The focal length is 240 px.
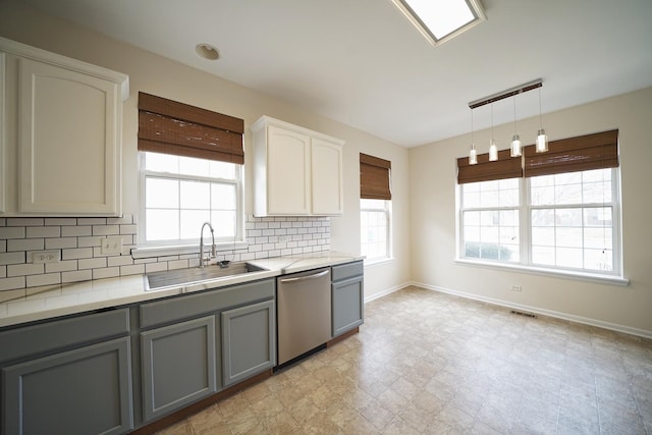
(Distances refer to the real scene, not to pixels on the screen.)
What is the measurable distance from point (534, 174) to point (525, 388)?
108 inches

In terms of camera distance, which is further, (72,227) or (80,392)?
(72,227)

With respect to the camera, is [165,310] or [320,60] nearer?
[165,310]

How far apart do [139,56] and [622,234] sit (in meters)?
5.24

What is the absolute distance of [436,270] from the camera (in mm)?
4301

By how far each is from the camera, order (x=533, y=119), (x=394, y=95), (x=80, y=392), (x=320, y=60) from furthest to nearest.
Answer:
(x=533, y=119), (x=394, y=95), (x=320, y=60), (x=80, y=392)

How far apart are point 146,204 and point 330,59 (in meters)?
2.01

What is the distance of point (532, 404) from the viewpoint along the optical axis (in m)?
1.69

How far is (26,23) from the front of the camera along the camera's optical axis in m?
1.54

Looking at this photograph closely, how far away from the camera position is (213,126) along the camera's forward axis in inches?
89.2

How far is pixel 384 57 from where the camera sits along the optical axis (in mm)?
2064

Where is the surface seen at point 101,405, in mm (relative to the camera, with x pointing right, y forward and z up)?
(-1230, 1301, -1032)

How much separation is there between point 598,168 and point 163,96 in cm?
478

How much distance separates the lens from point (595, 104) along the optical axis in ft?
9.41

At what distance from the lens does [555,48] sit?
76.7 inches

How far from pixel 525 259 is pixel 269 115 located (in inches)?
158

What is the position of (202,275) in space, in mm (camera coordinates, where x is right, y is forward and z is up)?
(-1088, 2088, -510)

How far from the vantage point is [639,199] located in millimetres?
2654

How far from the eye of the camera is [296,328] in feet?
7.00

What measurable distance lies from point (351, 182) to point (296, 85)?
1575mm

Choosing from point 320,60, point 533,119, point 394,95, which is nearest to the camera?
point 320,60

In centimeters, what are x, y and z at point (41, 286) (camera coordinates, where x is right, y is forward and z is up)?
(-184, 154, -45)

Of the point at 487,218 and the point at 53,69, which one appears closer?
the point at 53,69
